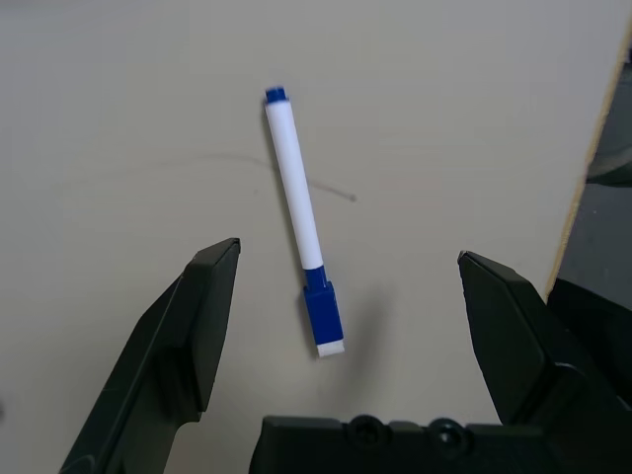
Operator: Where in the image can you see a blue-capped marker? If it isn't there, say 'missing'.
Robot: (299, 216)
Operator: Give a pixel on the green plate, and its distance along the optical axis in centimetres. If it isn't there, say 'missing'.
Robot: missing
